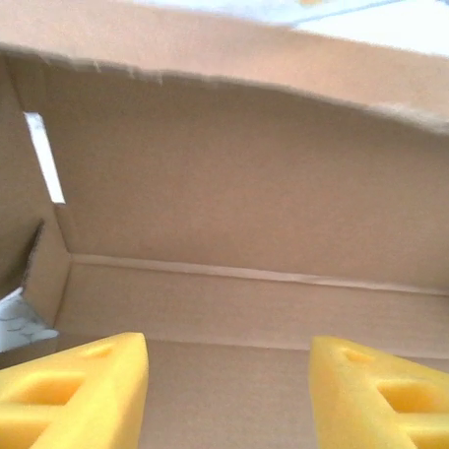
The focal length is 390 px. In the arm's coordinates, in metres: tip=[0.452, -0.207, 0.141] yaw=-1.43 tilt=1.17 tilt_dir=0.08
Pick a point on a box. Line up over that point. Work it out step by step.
Box: pixel (277, 187)
Spot straight below the gripper: (194, 440)
Gap right in the picture: about 0.028 m
Gap up in the picture: about 0.099 m
Picture right, in the arm's axes = (cos(yaw), sin(yaw)) = (cos(-1.43), sin(-1.43)) = (0.140, -0.990)
Picture up, in the arm's axes = (-sin(yaw), cos(yaw)) = (0.990, 0.140)
Move = gap right * picture right + gap up * picture up = 0.028 * (0.140, -0.990) + 0.099 * (0.990, 0.140) = (0.102, -0.014) m
Target = tip + move = (0.452, -0.207) + (0.102, -0.014) = (0.554, -0.221) m
Distance to move = sqrt(0.102^2 + (-0.014)^2) = 0.103 m
Lined up already (within 0.02 m)? 0.103 >= 0.02, so no
